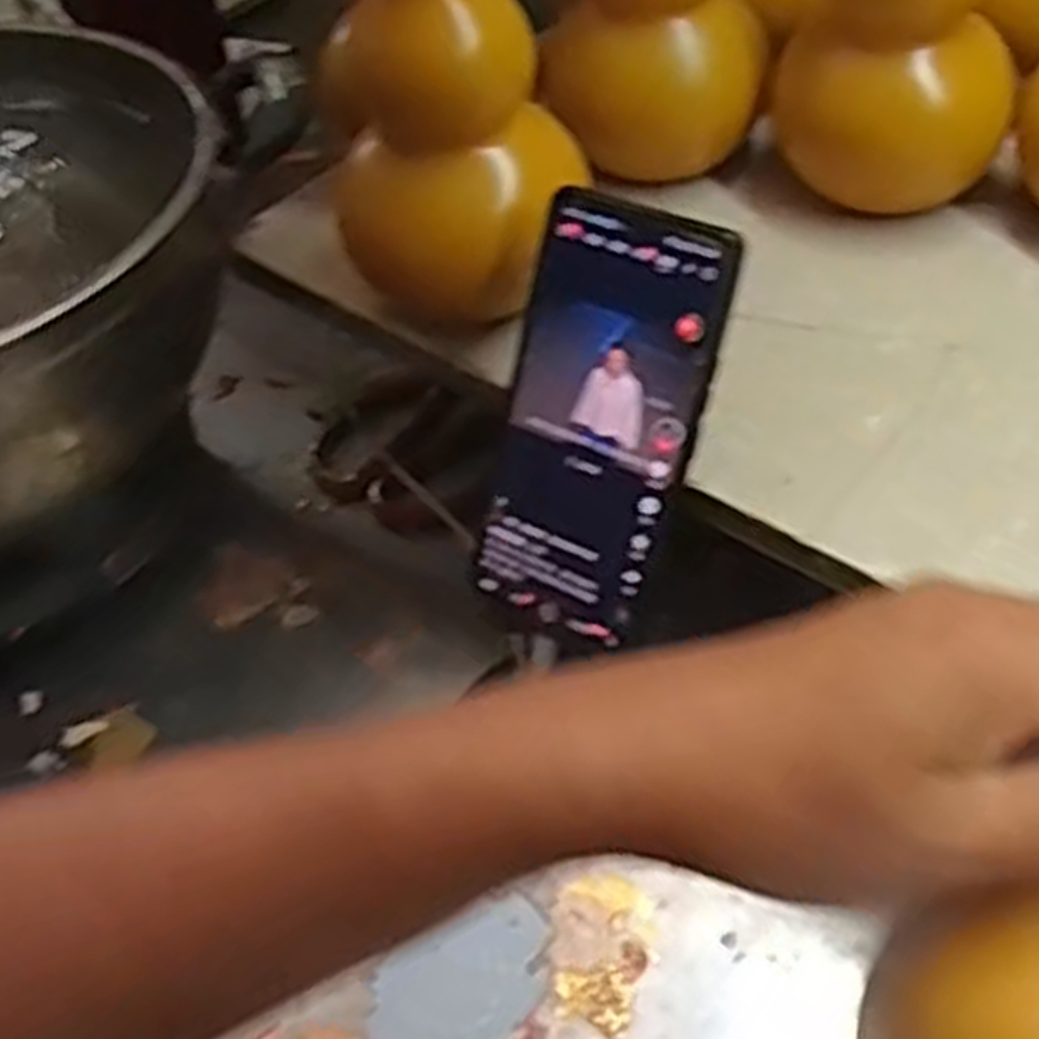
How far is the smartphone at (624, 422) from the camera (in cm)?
46.2
